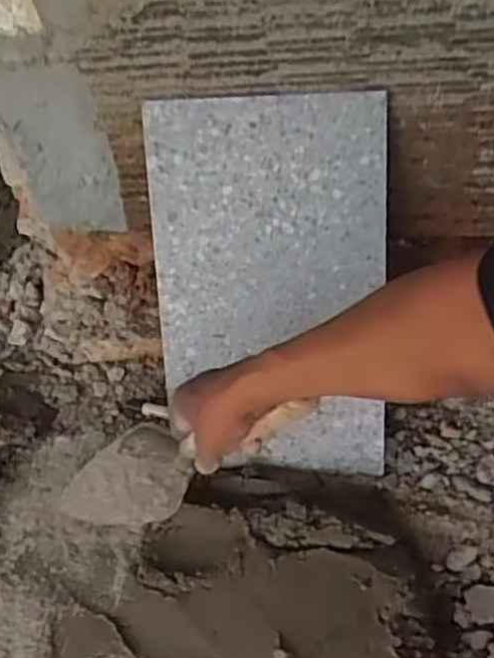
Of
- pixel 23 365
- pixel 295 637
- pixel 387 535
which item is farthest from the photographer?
pixel 23 365

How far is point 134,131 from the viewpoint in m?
0.774

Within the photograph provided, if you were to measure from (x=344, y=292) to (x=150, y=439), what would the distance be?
247 millimetres

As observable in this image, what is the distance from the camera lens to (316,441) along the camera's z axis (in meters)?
0.801

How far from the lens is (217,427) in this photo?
56.6 centimetres

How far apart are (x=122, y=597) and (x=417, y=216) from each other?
0.492 m

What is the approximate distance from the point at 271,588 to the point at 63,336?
0.468m

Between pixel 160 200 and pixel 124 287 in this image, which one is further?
pixel 124 287

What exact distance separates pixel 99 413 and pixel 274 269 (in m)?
0.307

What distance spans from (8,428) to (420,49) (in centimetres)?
61.4

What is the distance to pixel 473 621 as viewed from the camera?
2.234ft

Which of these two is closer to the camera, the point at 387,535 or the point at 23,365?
the point at 387,535

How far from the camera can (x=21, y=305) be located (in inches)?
42.61

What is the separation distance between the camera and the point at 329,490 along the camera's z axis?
78.0cm

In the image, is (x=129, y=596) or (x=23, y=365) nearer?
(x=129, y=596)

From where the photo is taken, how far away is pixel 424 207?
77.4 cm

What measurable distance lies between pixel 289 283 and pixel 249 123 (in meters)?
0.160

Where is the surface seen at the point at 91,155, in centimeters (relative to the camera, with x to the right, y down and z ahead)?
(-16.7, -18.5, 81.7)

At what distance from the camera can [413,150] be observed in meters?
0.731

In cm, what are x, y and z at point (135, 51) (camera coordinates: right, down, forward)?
(-10.5, -25.9, 72.1)

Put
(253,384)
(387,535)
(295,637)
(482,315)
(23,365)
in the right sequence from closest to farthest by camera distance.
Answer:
(482,315), (253,384), (295,637), (387,535), (23,365)

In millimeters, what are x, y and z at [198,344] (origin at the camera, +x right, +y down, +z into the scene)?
(-52, 18, 793)

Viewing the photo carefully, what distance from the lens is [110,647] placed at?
659mm
